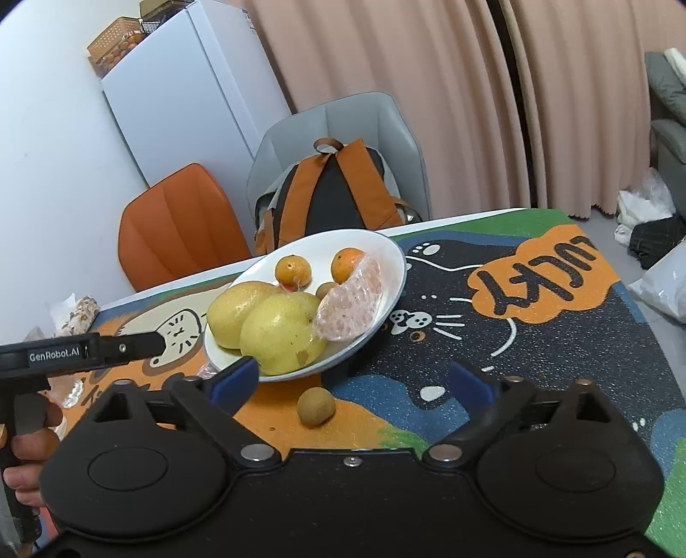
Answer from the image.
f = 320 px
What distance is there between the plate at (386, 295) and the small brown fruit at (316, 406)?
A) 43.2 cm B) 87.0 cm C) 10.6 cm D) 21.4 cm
C)
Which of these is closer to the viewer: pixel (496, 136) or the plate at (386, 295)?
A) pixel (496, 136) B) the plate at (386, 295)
B)
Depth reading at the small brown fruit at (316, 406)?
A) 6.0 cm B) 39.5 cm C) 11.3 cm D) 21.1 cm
D)
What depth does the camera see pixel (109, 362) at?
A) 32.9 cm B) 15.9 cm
B)
